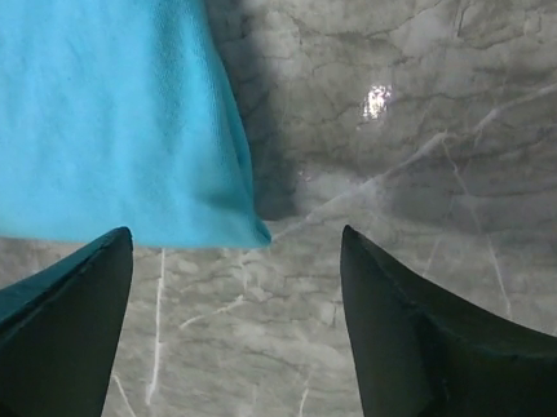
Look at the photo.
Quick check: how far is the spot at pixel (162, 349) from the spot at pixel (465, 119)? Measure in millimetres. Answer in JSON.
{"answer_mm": 182}
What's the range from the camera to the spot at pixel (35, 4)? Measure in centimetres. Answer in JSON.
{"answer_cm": 16.6}
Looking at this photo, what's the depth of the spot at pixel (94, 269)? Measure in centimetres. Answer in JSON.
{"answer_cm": 11.3}
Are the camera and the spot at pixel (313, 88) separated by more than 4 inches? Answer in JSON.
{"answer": true}
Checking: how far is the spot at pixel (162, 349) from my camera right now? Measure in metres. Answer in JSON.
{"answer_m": 0.251}
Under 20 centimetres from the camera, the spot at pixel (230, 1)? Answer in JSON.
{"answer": true}
